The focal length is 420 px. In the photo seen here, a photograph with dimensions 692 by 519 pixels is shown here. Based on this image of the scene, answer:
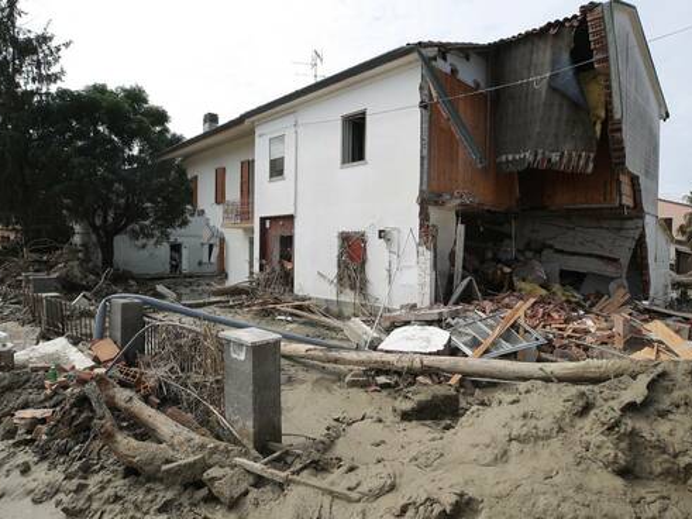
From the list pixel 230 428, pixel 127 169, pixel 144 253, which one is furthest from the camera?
pixel 144 253

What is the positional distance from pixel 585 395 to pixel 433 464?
1.52 m

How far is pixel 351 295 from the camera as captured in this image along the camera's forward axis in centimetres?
1226

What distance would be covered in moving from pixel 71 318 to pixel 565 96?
11810 mm

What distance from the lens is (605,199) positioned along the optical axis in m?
11.4

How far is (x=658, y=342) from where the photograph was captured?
7.80m

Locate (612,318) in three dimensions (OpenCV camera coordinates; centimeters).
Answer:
(566, 125, 925)

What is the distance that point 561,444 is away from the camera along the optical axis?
340 cm

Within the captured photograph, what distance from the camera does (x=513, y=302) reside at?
9.93 m

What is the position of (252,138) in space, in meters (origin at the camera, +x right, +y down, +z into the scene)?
(-4.03, -5.18, 18.03)

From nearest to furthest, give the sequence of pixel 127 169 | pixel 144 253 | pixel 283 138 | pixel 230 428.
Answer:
pixel 230 428 → pixel 283 138 → pixel 127 169 → pixel 144 253

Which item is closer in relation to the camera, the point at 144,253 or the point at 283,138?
the point at 283,138

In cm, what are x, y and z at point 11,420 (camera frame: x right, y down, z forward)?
(-388, 187, 475)

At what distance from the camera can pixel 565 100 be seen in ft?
33.4

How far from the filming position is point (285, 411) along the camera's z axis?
5.69 meters

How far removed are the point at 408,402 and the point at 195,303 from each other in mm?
9098

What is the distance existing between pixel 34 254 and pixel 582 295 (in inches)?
838

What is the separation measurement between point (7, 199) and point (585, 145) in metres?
19.9

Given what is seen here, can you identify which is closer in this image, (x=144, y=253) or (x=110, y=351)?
(x=110, y=351)

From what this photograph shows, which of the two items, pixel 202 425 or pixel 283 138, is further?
pixel 283 138

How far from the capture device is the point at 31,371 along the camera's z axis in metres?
5.73

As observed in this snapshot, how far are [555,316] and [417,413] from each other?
532cm

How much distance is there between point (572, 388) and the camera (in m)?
4.04
